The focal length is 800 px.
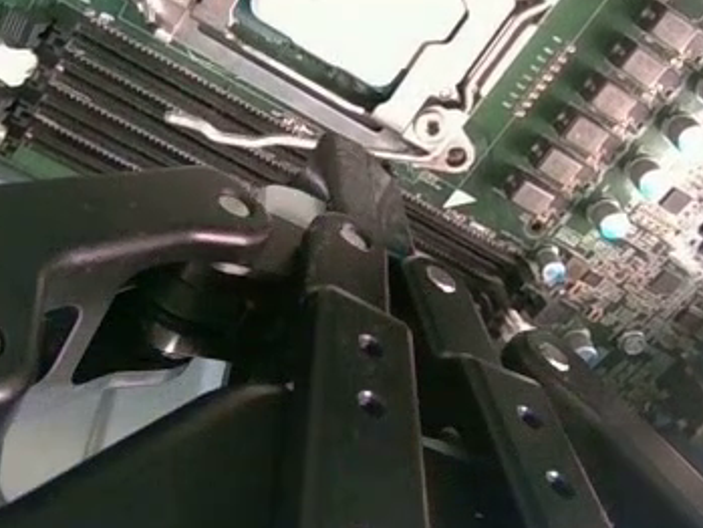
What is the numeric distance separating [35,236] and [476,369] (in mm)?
55

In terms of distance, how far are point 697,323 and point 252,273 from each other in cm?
18.1

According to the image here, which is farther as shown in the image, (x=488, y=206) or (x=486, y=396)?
(x=488, y=206)

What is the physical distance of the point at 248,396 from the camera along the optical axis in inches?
3.41

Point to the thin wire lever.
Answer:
(234, 140)

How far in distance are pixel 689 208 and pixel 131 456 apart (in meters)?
0.193

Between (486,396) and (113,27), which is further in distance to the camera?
(113,27)

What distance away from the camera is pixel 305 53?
0.192 meters

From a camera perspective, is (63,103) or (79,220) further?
(63,103)

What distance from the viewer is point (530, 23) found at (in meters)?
0.189

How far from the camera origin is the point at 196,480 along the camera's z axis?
0.240 ft

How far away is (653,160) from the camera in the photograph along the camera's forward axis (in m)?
0.215

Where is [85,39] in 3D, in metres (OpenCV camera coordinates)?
(-0.064, -0.054, 0.184)

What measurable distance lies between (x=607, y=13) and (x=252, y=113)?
0.090m

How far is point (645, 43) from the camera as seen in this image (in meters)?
0.198

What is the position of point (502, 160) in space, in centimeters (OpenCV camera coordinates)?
(4.0, -2.8, 21.4)

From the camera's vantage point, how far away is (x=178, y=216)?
0.101m

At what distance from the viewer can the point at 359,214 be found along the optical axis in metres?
0.133
